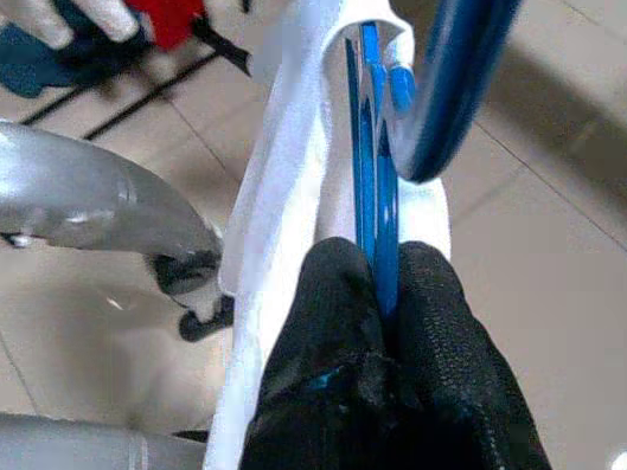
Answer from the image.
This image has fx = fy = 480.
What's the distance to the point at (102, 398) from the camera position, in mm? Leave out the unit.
925
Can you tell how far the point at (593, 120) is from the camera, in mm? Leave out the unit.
1127
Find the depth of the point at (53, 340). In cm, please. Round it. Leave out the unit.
99
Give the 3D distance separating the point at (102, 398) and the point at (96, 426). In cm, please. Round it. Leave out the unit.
62
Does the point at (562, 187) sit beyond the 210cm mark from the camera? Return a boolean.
False
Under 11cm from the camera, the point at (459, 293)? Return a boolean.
True
